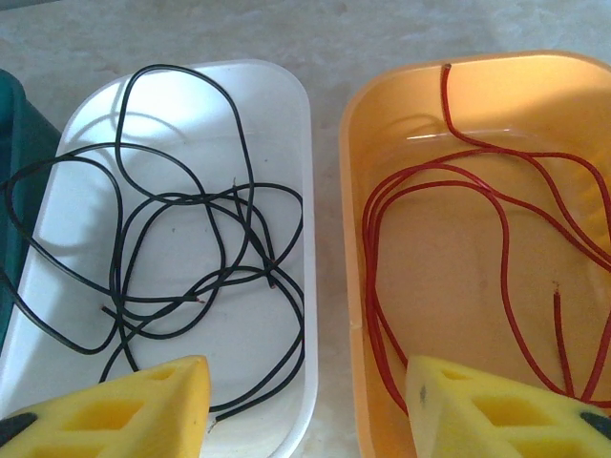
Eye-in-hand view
Operator: In three-dimensional space, how far apart are the surface at x=539, y=303 and the white tray at x=306, y=192?
Robot: ~15.6 centimetres
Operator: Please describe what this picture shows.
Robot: Two yellow gripper fingers are positioned above a white container holding black wires and an orange container holding red wires, with part of a teal container visible at the left edge.
Operator: Does the surface at x=500, y=136 sit beyond the 14 centimetres mark from the camera?
Robot: Yes
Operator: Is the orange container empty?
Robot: No, it is not.
Operator: the depth at the white tray at x=306, y=192?
Robot: ~20.2 centimetres
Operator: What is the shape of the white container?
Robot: It is roughly rectangular with rounded corners.
